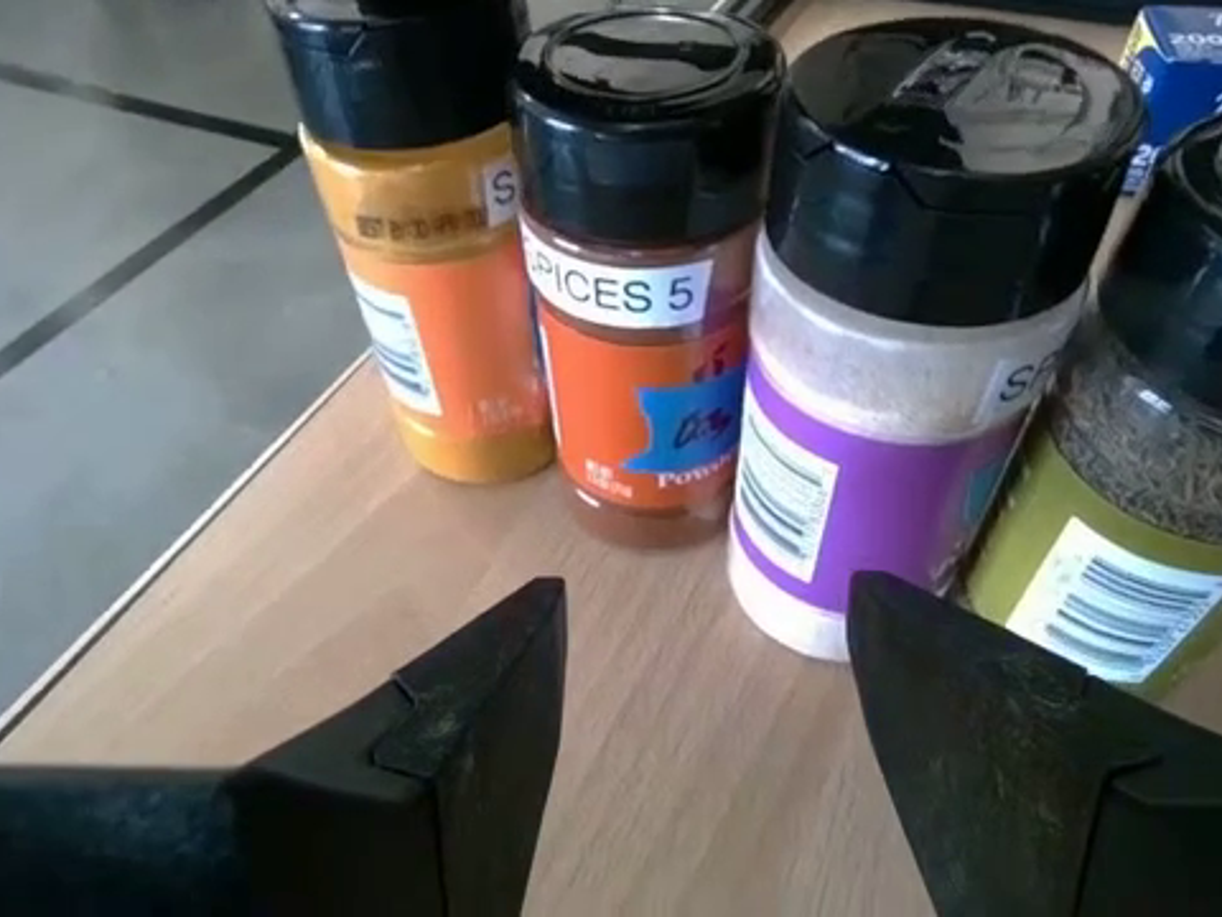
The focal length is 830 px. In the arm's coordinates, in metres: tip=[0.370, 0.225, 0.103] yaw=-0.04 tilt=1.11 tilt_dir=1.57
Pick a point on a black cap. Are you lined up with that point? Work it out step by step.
Black cap: at (961, 126)
Spot straight below the gripper: (699, 793)
Gap right in the picture ≈ 0.035 m
Gap up in the picture ≈ 0.036 m
Picture right, in the arm's axes = (cos(yaw), sin(yaw)) = (cos(-0.04), sin(-0.04)) = (0.999, -0.040)
Picture up, in the arm's axes = (-sin(yaw), cos(yaw)) = (0.040, 0.999)
Move = gap right × picture right + gap up × picture up = 0.035 × (0.999, -0.040) + 0.036 × (0.040, 0.999) = (0.036, 0.035) m
Target = tip + move = (0.370, 0.225) + (0.036, 0.035) = (0.406, 0.260) m
Distance to move = √(0.036² + 0.035²) = 0.050 m
Lined up (within 0.02 m)? 0.050 ≥ 0.02, so no
